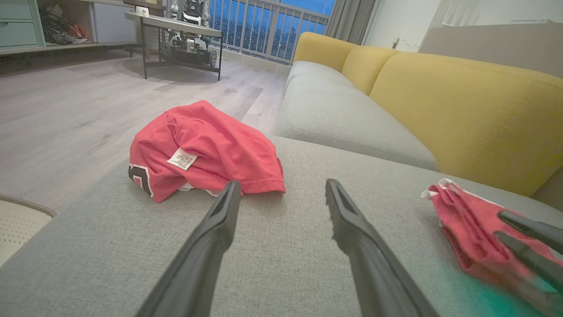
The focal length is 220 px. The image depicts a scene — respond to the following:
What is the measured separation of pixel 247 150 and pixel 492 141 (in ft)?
2.341

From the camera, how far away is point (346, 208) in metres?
0.083

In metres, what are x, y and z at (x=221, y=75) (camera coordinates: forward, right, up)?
(2.255, -0.616, 0.803)

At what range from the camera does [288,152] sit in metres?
0.412

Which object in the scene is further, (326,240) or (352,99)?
(352,99)

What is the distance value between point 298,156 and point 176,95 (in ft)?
4.647

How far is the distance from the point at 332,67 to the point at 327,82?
1.200 m

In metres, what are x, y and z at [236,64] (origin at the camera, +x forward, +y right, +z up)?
(2.937, -0.598, 1.192)

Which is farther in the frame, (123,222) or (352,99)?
(352,99)

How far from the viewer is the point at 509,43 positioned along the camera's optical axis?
2.824 feet

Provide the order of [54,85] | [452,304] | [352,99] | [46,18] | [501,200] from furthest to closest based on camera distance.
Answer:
1. [46,18]
2. [54,85]
3. [352,99]
4. [501,200]
5. [452,304]

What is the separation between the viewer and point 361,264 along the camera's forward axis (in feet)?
0.217

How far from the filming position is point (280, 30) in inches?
122.39

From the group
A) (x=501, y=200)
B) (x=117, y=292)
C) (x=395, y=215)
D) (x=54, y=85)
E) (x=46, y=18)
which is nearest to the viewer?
(x=117, y=292)

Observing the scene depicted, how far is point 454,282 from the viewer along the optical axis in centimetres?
23.3

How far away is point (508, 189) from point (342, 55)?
6.707 feet

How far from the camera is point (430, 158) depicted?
702mm

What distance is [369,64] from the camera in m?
1.611

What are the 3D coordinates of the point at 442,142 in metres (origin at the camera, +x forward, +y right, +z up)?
(0.729, 0.562, 0.031)

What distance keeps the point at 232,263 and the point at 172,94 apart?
1583 millimetres

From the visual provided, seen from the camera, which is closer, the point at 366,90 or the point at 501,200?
the point at 501,200

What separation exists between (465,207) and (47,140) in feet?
4.335

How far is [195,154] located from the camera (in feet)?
0.887
